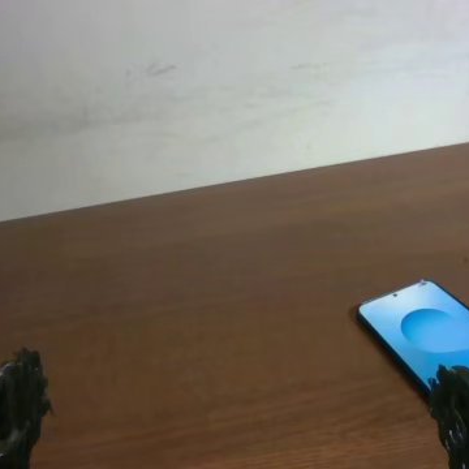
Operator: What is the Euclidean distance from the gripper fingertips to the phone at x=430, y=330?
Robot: 262 mm.
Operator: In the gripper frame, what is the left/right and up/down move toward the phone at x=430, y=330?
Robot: Right by 137 mm, down by 130 mm.
